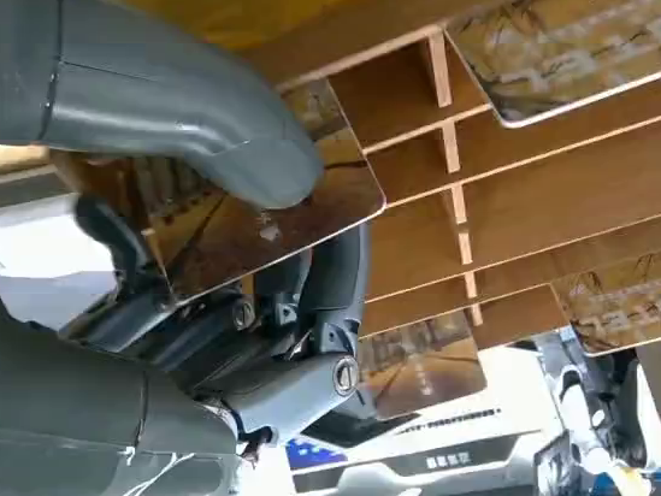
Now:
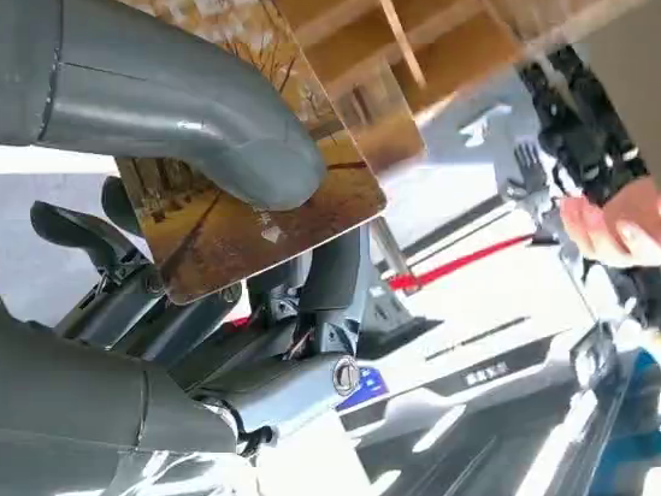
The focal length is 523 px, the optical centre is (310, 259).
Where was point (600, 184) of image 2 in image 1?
hidden
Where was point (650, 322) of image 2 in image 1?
[619, 452]
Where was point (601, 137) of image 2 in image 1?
hidden
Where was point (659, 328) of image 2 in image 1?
[626, 460]
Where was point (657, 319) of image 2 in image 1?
[627, 451]
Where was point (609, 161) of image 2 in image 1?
hidden
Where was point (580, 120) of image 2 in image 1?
hidden
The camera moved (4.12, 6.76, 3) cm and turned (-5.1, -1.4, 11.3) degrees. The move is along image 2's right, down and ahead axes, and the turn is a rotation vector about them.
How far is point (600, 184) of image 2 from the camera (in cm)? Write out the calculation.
Same point in image 1: hidden, so can't triangulate
Estimated depth: about 187.7 cm
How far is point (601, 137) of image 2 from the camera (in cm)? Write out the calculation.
Same point in image 1: hidden, so can't triangulate
Estimated depth: about 186.8 cm
